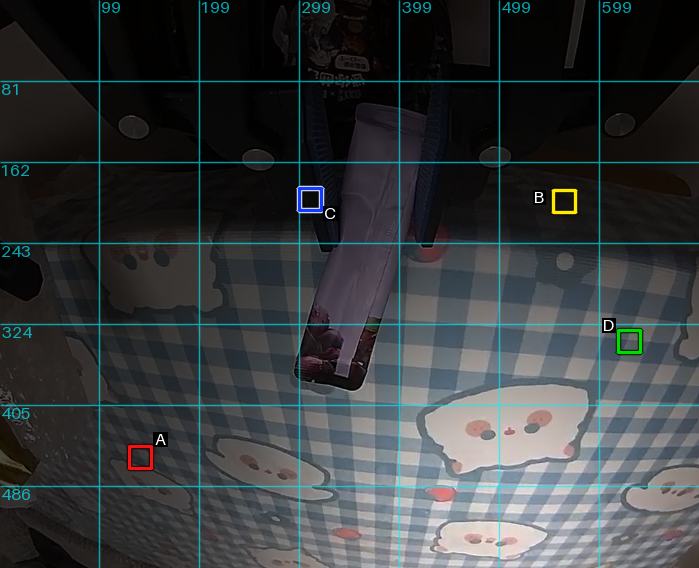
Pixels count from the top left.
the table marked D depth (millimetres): 178
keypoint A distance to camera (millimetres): 328
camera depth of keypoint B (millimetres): 208
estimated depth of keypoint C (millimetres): 96
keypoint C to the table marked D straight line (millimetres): 181
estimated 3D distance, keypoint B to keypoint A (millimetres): 401
